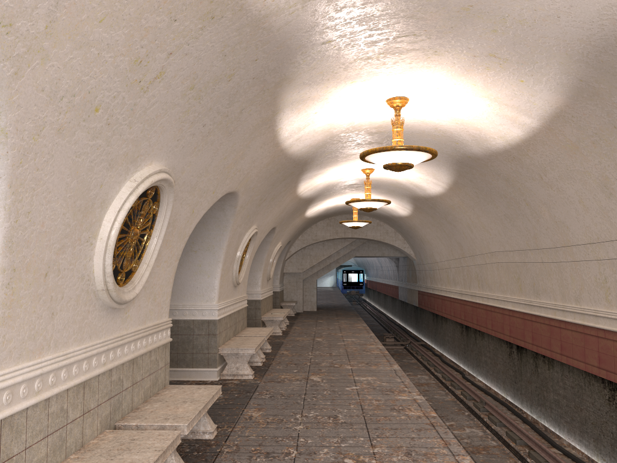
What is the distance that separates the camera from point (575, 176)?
6.83 meters

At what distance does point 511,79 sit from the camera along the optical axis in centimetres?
578

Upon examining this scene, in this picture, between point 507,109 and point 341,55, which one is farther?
point 507,109

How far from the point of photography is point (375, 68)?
583 cm

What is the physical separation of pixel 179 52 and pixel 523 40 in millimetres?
3236

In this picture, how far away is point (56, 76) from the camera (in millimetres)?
2622

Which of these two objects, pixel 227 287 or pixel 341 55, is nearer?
pixel 341 55

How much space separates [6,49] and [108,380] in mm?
2891

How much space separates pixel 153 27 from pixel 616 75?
4049 mm

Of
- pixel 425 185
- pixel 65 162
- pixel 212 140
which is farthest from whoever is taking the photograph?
pixel 425 185

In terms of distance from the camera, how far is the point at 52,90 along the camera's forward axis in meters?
2.65

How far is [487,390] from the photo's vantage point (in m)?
12.4

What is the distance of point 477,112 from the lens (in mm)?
7006

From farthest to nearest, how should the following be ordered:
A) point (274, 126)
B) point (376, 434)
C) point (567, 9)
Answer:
point (274, 126) → point (376, 434) → point (567, 9)

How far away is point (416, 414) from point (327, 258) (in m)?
16.4

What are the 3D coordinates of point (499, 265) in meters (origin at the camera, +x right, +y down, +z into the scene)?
(4.09, 0.73, 11.45)

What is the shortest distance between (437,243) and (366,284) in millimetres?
33377

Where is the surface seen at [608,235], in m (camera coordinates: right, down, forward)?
(3.84, 0.05, 6.83)

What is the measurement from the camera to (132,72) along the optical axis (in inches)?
126

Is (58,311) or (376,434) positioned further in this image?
(376,434)

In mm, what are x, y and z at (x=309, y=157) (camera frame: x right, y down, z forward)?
(15, -1260, 9124)

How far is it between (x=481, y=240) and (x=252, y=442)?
8.18 meters

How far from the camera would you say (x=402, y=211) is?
16.8 metres
